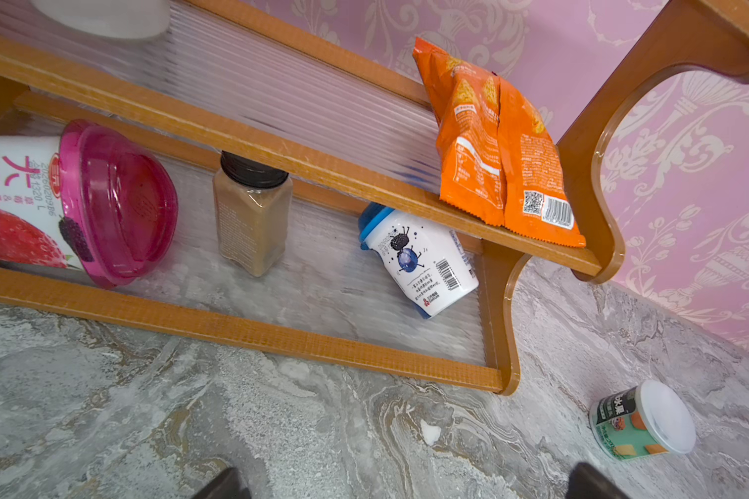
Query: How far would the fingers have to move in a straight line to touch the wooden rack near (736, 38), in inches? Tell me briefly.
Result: It's 10.2 inches.
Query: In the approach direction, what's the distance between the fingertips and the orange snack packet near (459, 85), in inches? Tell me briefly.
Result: Around 7.4 inches to go.
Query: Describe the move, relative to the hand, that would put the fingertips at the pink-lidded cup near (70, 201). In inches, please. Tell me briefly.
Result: Move 7.6 inches left, 1.8 inches up and 5.1 inches forward.
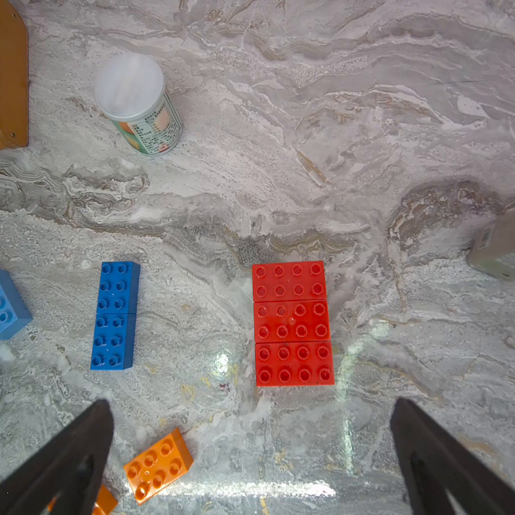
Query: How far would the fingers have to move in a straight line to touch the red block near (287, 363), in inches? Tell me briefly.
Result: It's 6.0 inches.
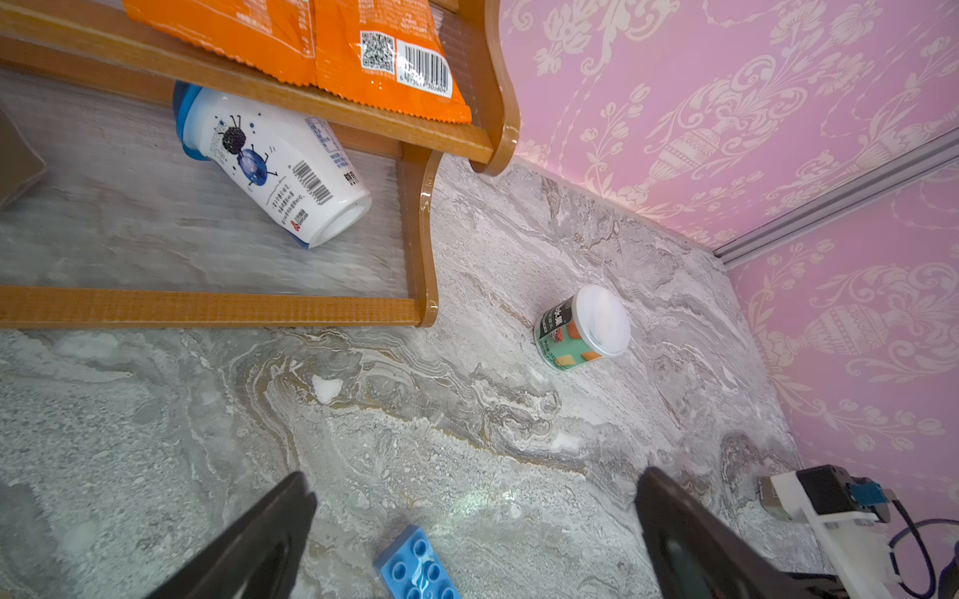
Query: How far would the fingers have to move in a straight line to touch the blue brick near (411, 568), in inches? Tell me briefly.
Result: It's 6.4 inches.
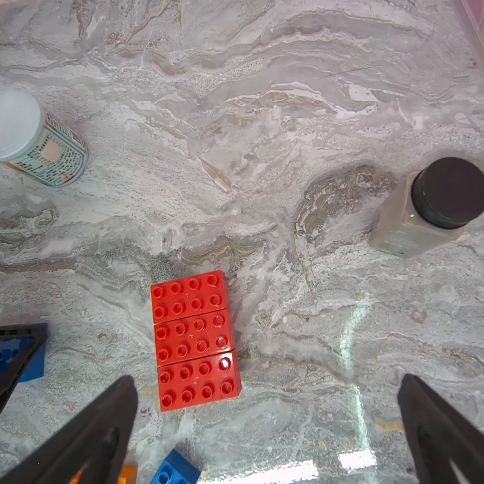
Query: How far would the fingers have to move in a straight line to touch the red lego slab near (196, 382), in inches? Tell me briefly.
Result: It's 5.9 inches.
